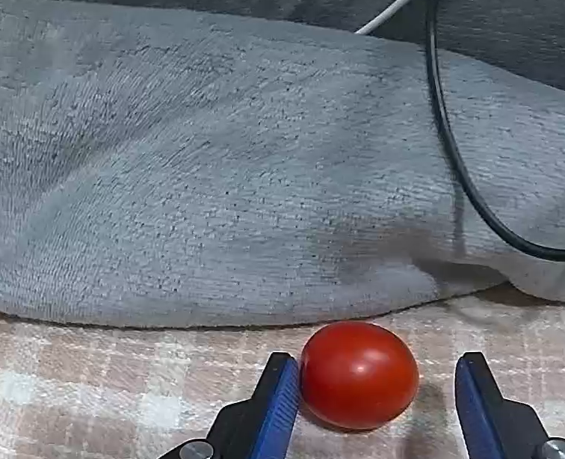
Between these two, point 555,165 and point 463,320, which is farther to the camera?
point 463,320

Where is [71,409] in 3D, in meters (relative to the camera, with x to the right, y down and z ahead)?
(-0.066, 0.051, 0.120)

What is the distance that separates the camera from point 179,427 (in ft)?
0.398

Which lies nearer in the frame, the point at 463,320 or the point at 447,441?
the point at 447,441

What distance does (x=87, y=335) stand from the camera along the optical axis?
13.6cm

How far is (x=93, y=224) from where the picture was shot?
129 millimetres

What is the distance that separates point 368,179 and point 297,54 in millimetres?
44

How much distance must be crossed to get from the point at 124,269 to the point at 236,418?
0.198 ft

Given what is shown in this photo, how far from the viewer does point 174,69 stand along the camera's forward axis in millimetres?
130

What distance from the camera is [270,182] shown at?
0.427 ft

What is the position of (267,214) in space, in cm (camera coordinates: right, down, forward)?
(-0.4, -0.4, 13.0)

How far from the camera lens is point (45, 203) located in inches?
4.98

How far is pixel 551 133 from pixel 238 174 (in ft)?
0.321

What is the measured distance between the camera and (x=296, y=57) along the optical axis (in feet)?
0.432

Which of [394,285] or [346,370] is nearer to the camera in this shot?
[346,370]

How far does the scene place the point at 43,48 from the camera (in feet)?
0.401

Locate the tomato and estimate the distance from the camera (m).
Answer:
(359, 374), 0.111 m

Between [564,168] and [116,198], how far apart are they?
13.7 centimetres
